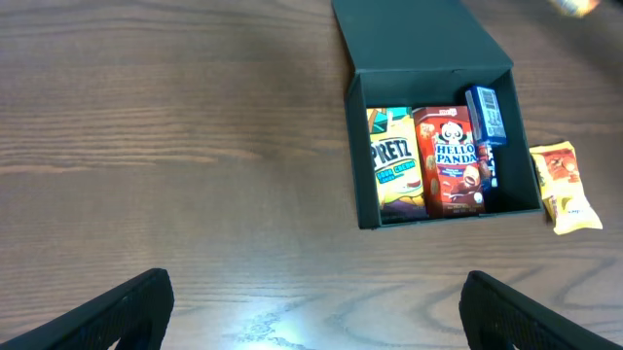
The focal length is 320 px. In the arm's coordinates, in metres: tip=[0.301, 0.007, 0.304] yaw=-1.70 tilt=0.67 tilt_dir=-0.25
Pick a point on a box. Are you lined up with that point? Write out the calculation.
Box: at (426, 54)
Going straight down, the gripper lands at: (288, 252)
Error right in the picture: about 0.165 m
Error up in the picture: about 0.244 m
Picture right, in the arm's axes = (cos(yaw), sin(yaw)) = (cos(-1.70), sin(-1.70)) = (-0.129, -0.992)
Picture up, in the arm's axes = (-sin(yaw), cos(yaw)) = (0.992, -0.129)
Move = error right * picture right + error up * picture up = 0.165 * (-0.129, -0.992) + 0.244 * (0.992, -0.129) = (0.221, -0.195) m
Target = tip + move = (0.301, 0.007) + (0.221, -0.195) = (0.522, -0.188) m
Distance to move = sqrt(0.221^2 + (-0.195)^2) = 0.295 m
Lined up (within 0.02 m)? 0.295 >= 0.02, so no
